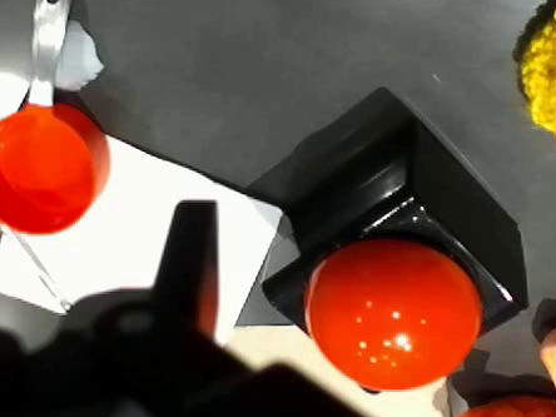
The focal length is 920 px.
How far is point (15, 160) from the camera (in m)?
0.522
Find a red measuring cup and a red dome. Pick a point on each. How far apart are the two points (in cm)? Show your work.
Red measuring cup: pixel (41, 158), depth ≈ 52.4 cm
Red dome: pixel (392, 296), depth ≈ 43.3 cm
Offset across the image ≈ 20.1 cm
Depth offset = 52.4 - 43.3 = 9.1 cm
Total distance = sqrt(offset across the image^2 + depth offset^2) = sqrt(20.1^2 + 9.1^2) = 22.1 cm
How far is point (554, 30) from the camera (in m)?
0.453
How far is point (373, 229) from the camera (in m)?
0.454
